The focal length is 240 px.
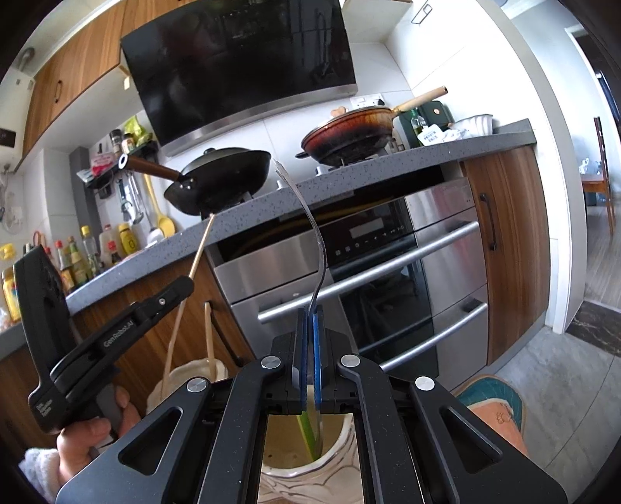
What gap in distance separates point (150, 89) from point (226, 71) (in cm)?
31.6

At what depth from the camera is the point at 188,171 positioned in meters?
0.52

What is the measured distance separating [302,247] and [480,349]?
2.035ft

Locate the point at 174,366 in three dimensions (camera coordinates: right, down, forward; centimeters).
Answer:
(-30.3, 24.7, 42.8)

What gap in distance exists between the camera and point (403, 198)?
1.474ft

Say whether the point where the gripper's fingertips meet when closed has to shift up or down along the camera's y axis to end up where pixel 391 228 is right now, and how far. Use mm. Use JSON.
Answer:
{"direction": "up", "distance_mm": 90}

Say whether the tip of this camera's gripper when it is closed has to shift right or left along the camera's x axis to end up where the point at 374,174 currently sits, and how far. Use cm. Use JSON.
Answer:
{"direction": "right", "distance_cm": 11.3}

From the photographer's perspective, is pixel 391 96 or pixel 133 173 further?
pixel 391 96

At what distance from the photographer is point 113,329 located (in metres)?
0.10

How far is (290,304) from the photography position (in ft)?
1.31

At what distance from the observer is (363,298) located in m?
0.47

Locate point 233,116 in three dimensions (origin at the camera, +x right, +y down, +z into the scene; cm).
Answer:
(-31.9, -57.6, 82.5)

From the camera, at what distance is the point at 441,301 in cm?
49.7

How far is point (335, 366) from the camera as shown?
0.08 m

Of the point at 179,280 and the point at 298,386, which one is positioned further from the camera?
the point at 179,280

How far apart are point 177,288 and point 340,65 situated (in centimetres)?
107.0

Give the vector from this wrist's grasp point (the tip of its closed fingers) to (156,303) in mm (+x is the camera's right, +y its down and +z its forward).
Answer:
(-118, -1, 21)

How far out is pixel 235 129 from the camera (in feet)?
2.95

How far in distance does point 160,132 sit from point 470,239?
1.14 meters

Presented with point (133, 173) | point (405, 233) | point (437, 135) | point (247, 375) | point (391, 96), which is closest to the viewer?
point (247, 375)

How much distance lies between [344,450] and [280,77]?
3.561 ft

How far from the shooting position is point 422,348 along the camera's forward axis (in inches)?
17.97

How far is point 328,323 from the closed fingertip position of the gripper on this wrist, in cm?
34.8

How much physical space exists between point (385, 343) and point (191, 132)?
1016 mm

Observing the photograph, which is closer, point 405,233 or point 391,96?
point 405,233

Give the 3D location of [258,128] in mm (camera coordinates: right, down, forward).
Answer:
(-226, -549, 912)

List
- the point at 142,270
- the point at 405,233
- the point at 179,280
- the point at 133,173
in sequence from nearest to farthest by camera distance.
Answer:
1. the point at 179,280
2. the point at 142,270
3. the point at 405,233
4. the point at 133,173
